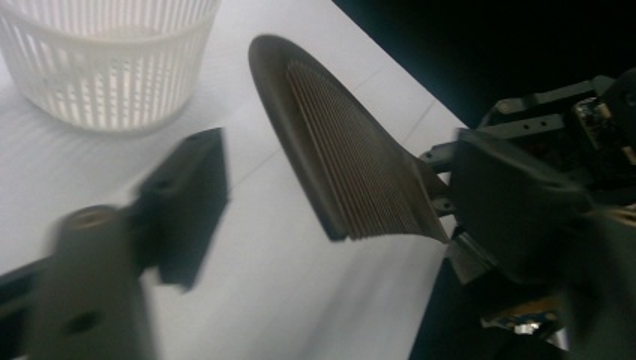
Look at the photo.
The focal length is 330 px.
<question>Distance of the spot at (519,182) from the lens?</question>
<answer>Around 0.082 m.</answer>
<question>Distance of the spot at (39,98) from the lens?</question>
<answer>Around 0.209 m.</answer>
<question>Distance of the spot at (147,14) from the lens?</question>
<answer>Around 0.278 m.</answer>
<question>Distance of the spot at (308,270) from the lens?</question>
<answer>Around 0.262 m.</answer>
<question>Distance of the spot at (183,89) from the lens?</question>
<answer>Around 0.250 m.</answer>
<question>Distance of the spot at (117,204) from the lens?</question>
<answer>Around 0.218 m.</answer>
